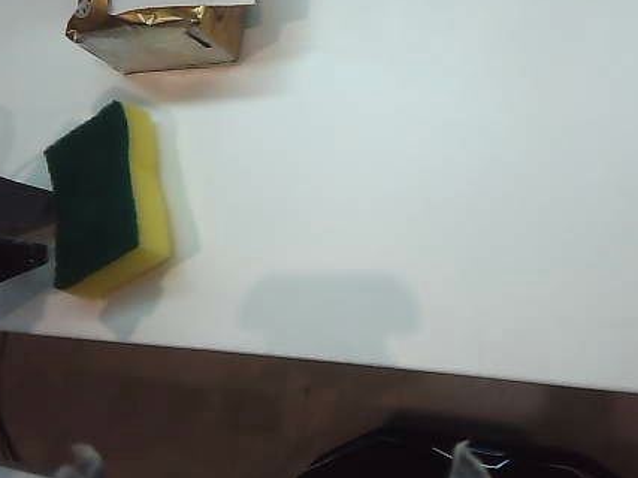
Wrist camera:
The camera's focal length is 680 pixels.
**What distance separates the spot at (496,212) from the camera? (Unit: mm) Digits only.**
326

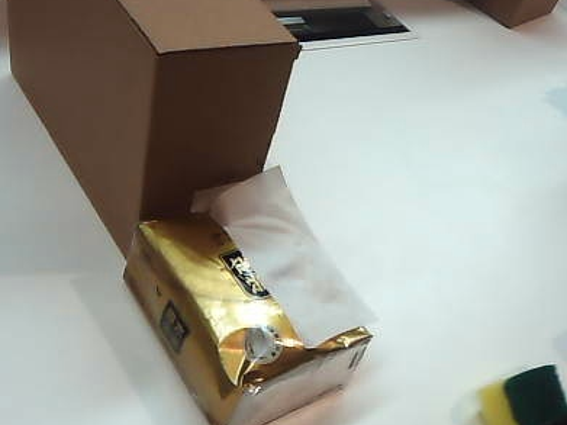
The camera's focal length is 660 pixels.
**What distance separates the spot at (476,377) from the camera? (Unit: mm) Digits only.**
473

